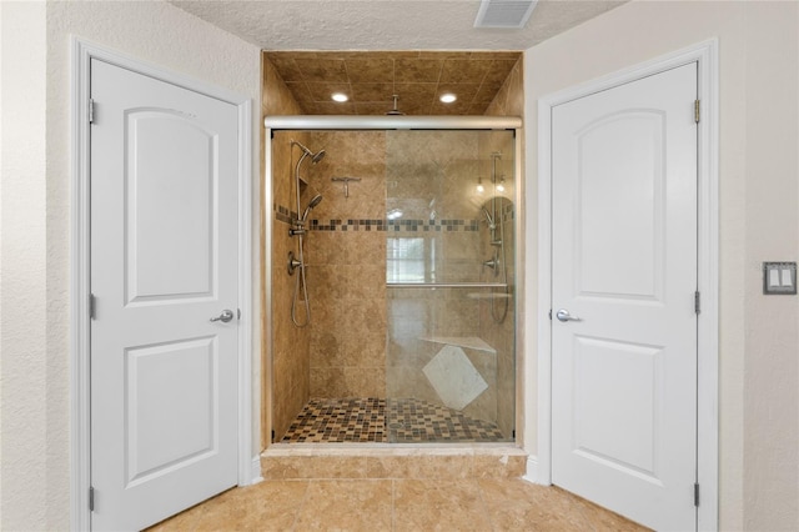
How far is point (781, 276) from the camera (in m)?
1.440
